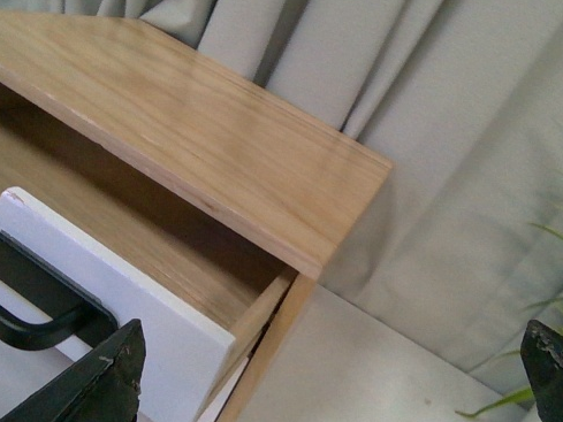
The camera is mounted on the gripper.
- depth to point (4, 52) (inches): 13.1
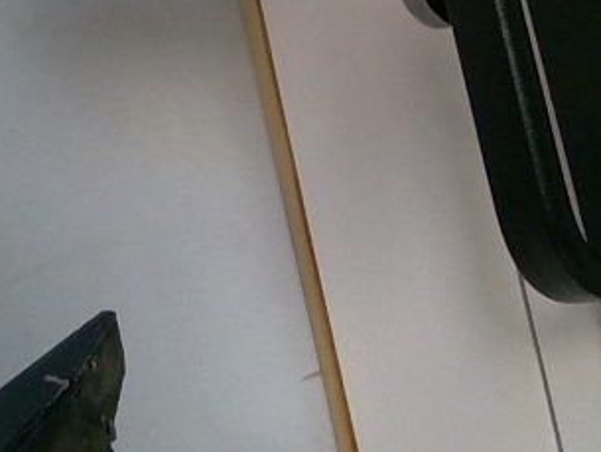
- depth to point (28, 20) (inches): 10.2
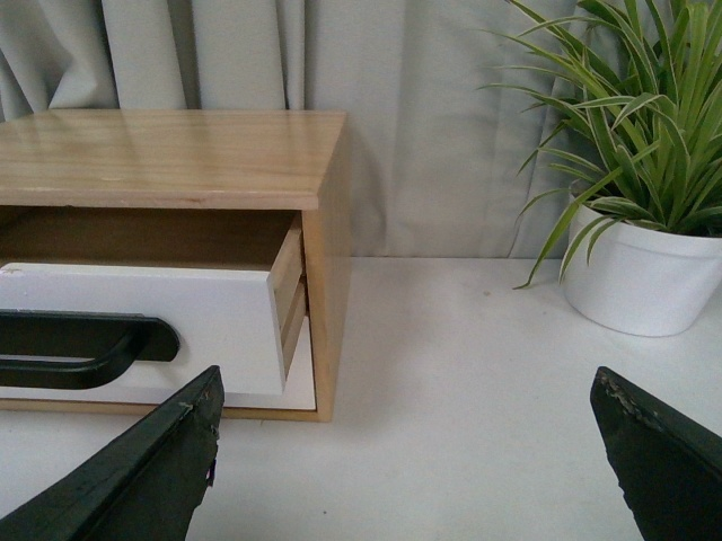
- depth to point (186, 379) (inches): 10.0
